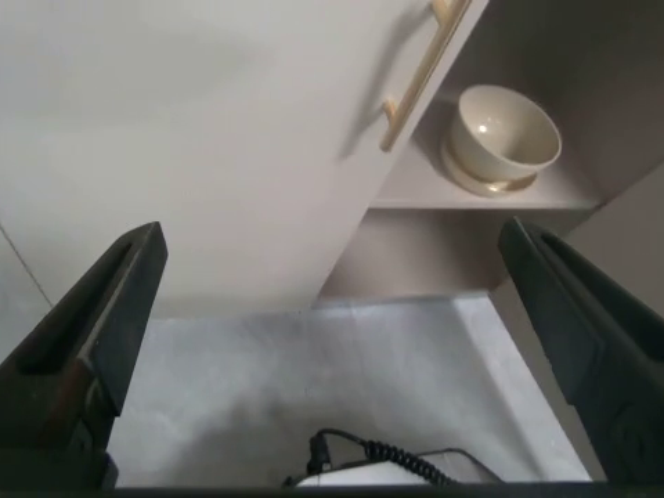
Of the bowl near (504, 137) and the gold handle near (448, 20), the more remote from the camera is the bowl.
